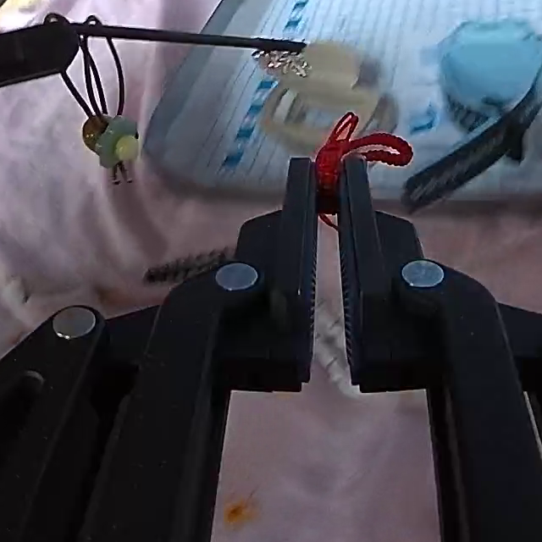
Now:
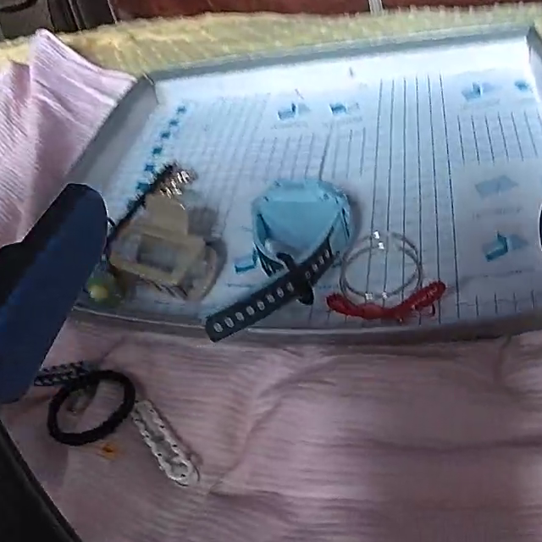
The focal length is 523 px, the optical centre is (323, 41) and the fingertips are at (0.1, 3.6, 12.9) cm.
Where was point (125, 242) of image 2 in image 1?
[280, 102]
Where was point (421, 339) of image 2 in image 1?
out of view
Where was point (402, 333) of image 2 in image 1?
out of view
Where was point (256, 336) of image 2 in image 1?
[450, 204]
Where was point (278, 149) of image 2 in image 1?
out of view
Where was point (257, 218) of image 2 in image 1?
[442, 66]
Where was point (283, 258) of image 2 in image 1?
[491, 107]
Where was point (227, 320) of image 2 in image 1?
[429, 183]
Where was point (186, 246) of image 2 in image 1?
[352, 102]
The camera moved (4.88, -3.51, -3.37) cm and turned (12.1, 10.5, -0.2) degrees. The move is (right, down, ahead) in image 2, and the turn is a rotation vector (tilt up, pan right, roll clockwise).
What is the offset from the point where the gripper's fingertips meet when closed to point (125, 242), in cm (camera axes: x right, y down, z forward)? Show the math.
Match in image 1: (280, 102)
Lens distortion: too large to triangulate
Depth by eye ≈ 28.4 cm
Right of the camera ≈ -12.0 cm
Down from the camera ≈ 12.2 cm
Offset = (right, down, depth) - fingertips = (-12.0, 12.2, 28.4) - (0.1, 3.6, 12.9) = (-12.1, 8.6, 15.5) cm
Between the fingers? no
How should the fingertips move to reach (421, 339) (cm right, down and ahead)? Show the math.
Match in image 1: out of view, so can't triangulate
Depth by eye ≈ 20.8 cm
Right of the camera ≈ 4.5 cm
Down from the camera ≈ 13.6 cm
Offset = (right, down, depth) - fingertips = (4.5, 13.6, 20.8) - (0.1, 3.6, 12.9) = (4.4, 10.0, 7.9) cm
Between the fingers? no
